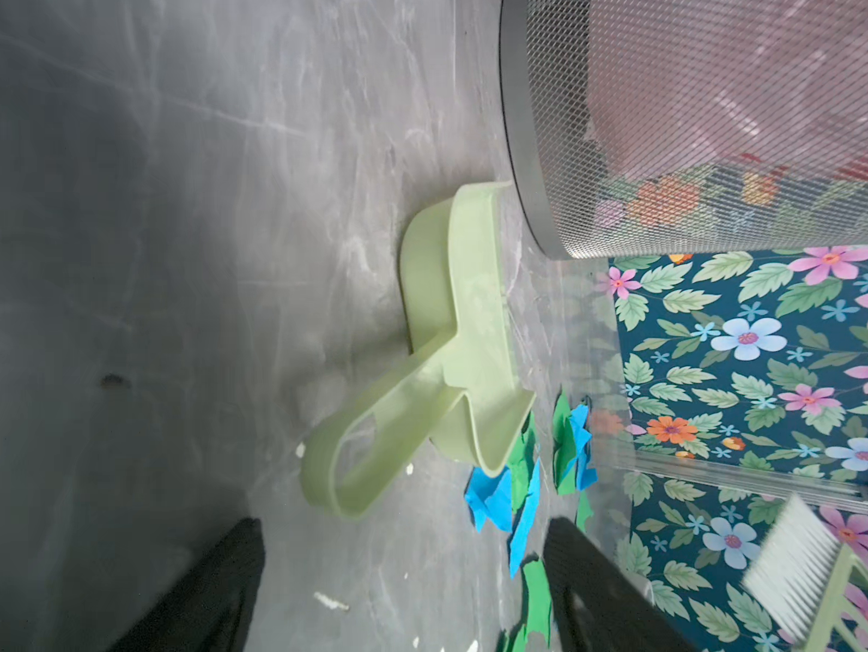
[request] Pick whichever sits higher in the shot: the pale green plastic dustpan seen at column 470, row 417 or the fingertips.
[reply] the pale green plastic dustpan seen at column 470, row 417
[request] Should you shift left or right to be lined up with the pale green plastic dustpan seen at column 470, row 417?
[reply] right
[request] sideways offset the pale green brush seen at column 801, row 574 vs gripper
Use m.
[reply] 0.265m right
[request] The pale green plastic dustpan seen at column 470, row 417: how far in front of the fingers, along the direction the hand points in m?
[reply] roughly 0.049m
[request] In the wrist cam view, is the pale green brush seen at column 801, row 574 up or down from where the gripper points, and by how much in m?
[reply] 0.156m down
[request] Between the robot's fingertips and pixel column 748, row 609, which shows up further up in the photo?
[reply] the robot's fingertips
